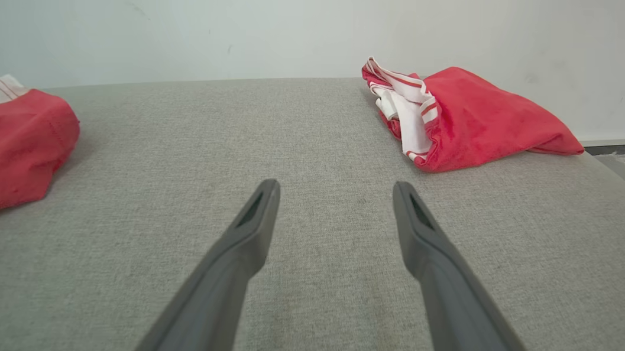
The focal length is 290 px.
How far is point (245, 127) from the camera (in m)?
0.287
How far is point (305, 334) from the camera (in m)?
0.151
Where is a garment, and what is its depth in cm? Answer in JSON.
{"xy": [462, 123], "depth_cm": 25.8}
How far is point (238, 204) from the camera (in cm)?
20.9
